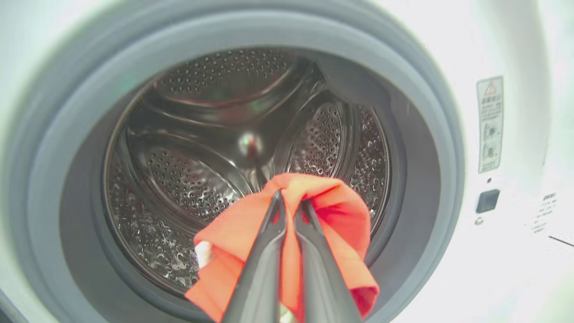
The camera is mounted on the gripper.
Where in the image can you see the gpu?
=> Not found
